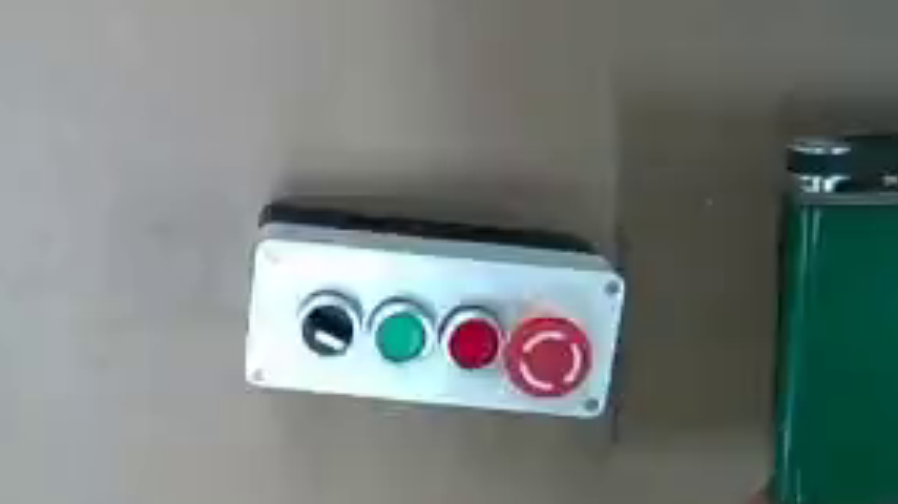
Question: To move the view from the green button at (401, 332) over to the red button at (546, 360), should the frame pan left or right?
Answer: right

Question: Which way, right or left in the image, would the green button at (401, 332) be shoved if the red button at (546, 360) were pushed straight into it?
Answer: left

